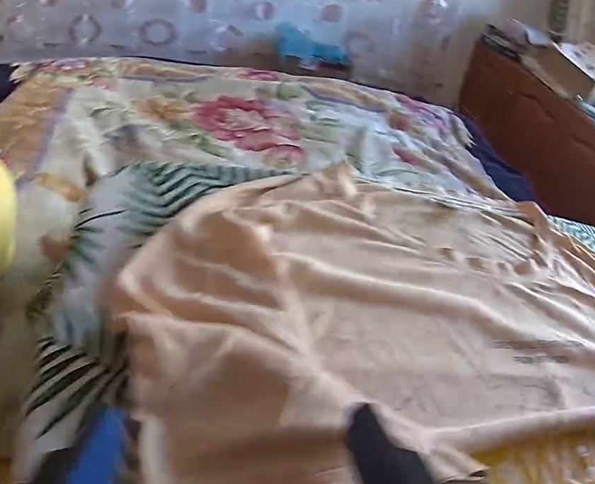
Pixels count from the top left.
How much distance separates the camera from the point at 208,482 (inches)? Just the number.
6

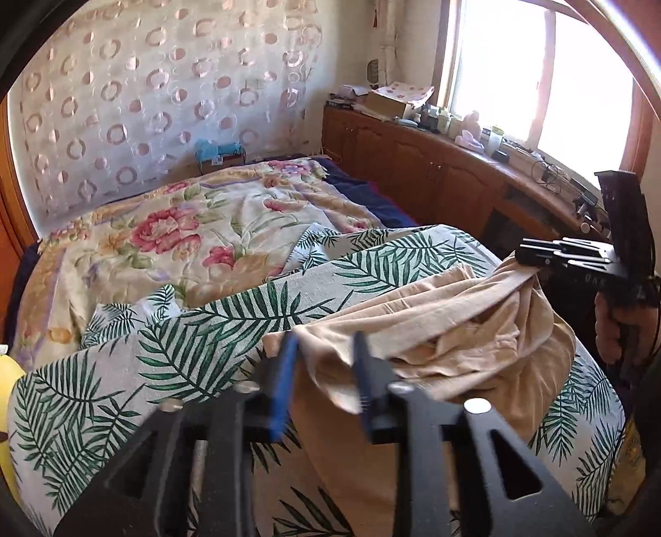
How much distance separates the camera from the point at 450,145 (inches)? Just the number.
43

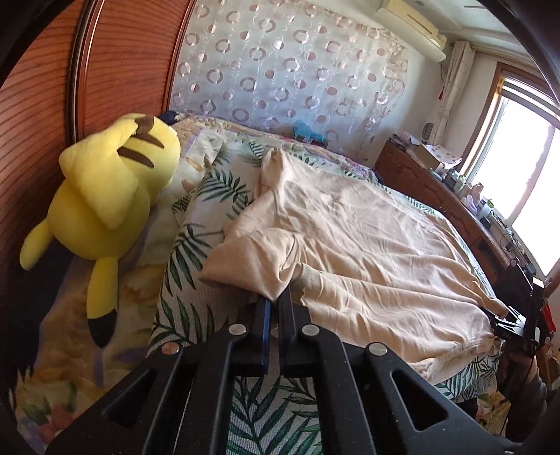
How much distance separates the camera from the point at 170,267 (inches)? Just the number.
6

